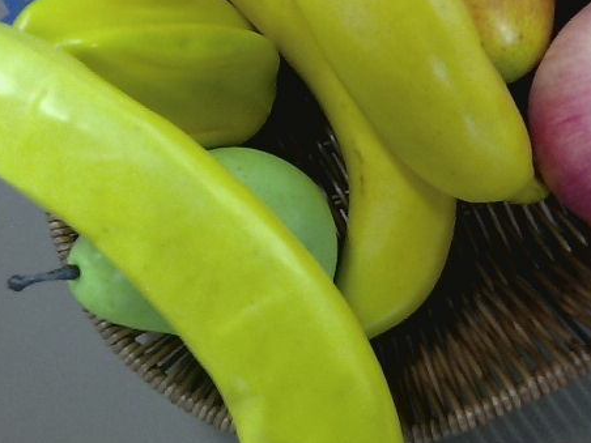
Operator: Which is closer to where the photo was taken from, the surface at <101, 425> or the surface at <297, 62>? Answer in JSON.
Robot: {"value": "surface at <297, 62>"}
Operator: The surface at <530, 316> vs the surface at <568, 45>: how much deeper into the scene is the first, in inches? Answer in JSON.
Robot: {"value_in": 1.4}
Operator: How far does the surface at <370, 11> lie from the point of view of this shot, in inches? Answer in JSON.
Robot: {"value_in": 6.7}
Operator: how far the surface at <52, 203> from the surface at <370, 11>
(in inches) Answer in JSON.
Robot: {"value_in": 4.0}
